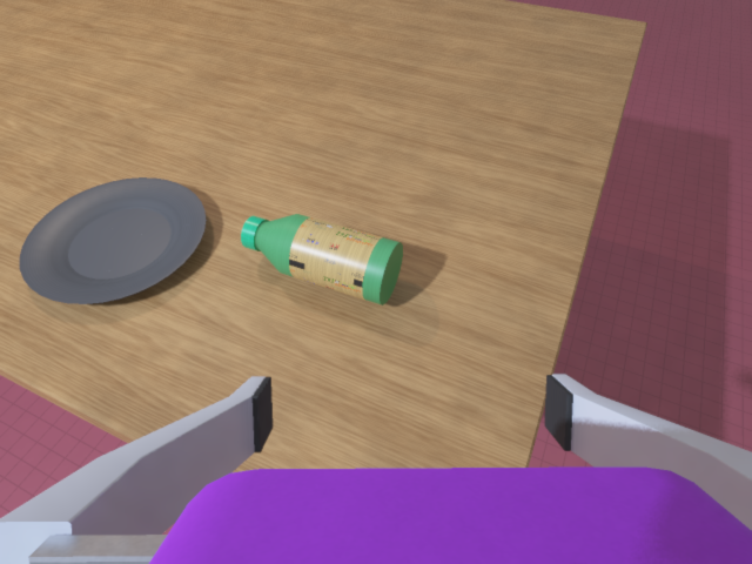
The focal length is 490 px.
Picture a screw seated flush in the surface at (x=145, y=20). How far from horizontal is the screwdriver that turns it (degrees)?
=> 90
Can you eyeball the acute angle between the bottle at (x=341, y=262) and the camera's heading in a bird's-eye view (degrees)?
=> 66
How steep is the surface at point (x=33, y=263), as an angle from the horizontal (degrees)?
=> 13
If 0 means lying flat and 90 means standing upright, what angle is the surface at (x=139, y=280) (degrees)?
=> 16
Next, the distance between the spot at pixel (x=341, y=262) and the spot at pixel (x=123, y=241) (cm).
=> 23.1
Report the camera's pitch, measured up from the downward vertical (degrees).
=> 40
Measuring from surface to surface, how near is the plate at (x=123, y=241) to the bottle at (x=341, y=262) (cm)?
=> 4.7
